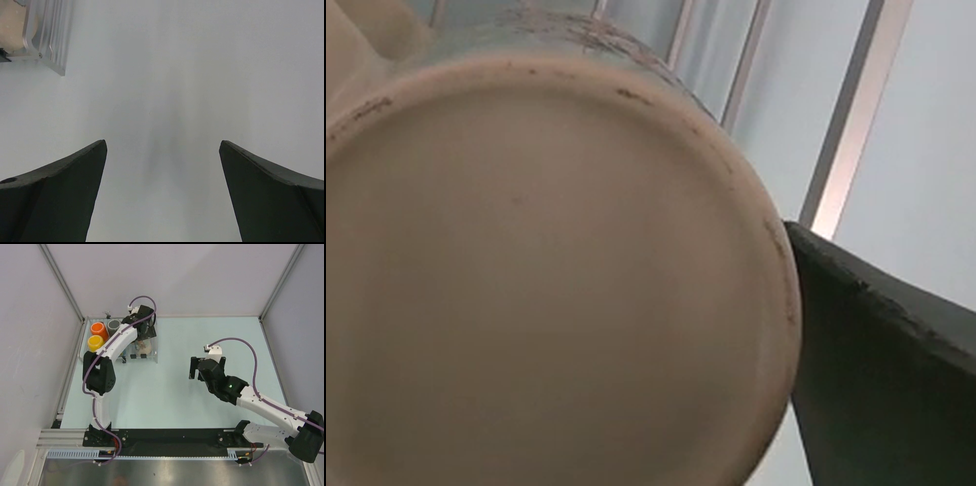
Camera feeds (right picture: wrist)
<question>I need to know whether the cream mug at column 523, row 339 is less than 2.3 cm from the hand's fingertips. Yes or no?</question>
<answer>no</answer>
